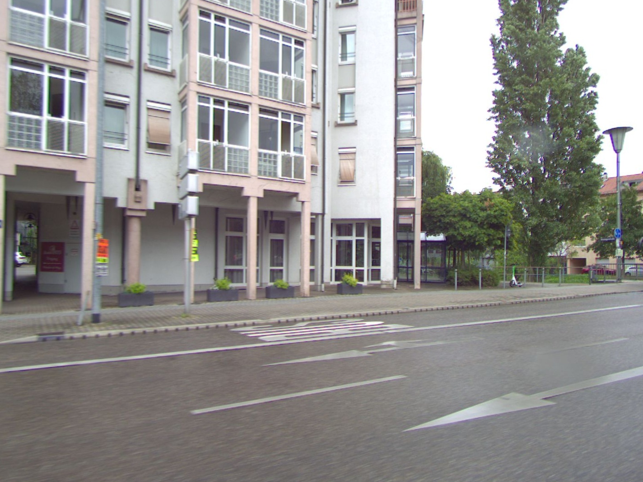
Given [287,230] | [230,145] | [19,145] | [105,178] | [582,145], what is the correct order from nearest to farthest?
[19,145] → [105,178] → [230,145] → [287,230] → [582,145]

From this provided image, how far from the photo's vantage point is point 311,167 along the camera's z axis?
732 inches

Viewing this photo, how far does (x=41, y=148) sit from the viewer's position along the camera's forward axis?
1180 cm

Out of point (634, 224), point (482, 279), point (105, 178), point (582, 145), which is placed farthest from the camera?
point (634, 224)

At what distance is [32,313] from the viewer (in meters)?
10.9

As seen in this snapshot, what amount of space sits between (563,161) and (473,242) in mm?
12921

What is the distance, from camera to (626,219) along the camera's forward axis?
57.4 meters

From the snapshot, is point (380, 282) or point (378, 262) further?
point (378, 262)

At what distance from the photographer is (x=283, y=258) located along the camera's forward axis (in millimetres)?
20315

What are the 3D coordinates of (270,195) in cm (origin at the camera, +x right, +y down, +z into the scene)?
(-200, -171, 1729)

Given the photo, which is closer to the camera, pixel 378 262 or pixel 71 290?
pixel 71 290

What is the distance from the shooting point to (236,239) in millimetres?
19355

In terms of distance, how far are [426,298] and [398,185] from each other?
6.84m

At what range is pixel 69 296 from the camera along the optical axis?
15.0 metres

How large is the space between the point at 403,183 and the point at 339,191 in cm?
306

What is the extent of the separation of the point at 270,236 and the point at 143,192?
7070 millimetres

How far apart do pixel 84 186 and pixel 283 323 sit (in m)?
6.94

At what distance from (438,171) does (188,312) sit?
40465 millimetres

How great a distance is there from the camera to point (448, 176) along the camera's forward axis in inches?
1932

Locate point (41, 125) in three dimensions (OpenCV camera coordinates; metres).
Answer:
(-7.73, -3.07, 11.82)

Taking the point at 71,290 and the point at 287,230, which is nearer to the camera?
the point at 71,290

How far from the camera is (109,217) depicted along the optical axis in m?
15.9

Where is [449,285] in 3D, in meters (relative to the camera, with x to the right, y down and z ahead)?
(5.91, 1.98, 21.09)
